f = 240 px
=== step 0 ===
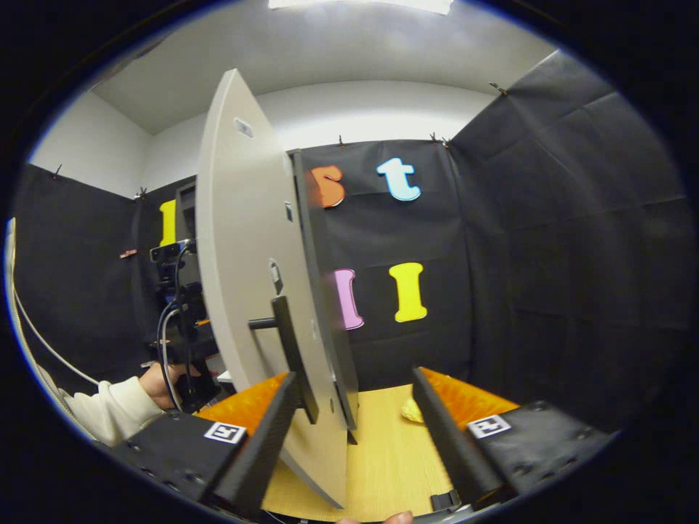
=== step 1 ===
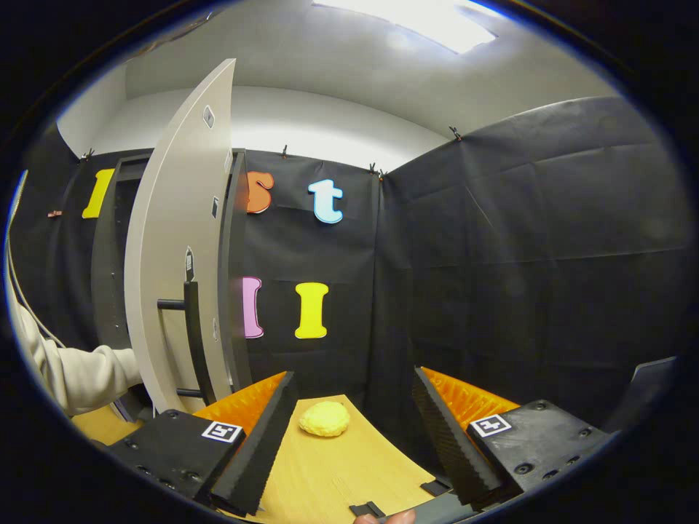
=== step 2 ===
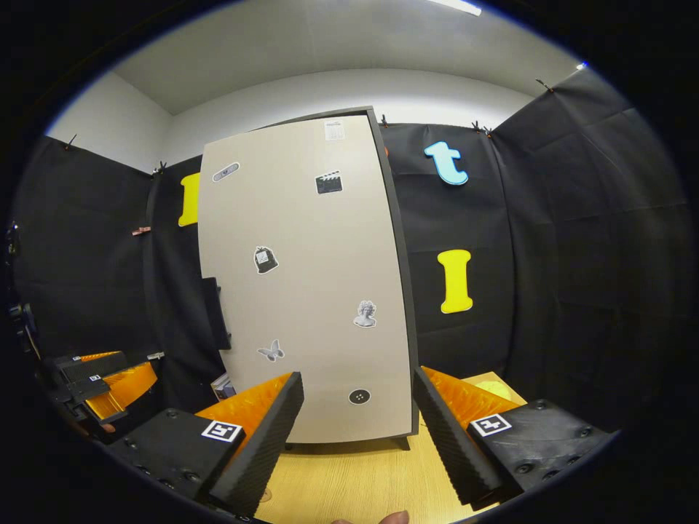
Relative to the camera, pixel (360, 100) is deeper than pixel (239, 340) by 66 centimeters.
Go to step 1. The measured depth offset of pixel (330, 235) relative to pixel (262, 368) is 20 centimeters.
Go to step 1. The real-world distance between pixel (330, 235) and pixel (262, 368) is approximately 71 centimeters.
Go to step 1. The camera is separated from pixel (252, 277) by 86 centimeters.
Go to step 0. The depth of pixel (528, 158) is 48 centimeters.
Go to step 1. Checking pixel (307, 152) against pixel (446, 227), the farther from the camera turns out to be pixel (307, 152).
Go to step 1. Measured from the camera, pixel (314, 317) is 94 centimeters away.
